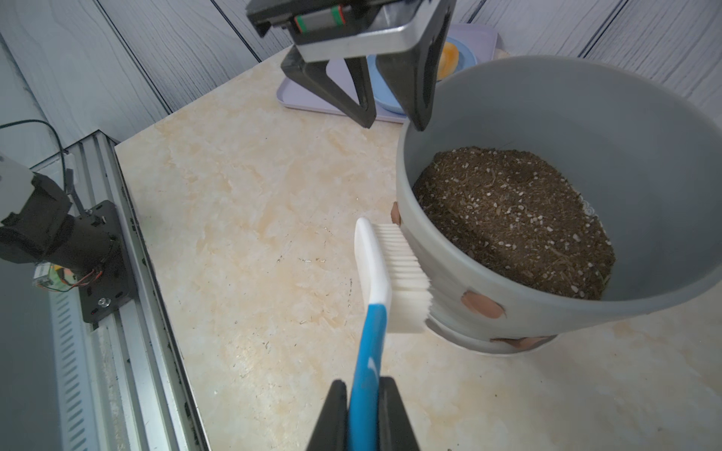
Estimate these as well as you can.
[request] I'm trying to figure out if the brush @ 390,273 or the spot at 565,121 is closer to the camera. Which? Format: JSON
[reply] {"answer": "brush @ 390,273"}
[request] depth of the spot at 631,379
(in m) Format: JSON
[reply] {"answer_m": 0.242}
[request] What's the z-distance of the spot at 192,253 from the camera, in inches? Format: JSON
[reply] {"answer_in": 14.8}
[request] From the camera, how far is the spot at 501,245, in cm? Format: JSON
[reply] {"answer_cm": 21.1}
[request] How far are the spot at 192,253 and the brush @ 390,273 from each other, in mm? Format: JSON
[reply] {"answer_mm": 367}
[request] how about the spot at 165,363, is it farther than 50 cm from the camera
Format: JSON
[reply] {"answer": false}
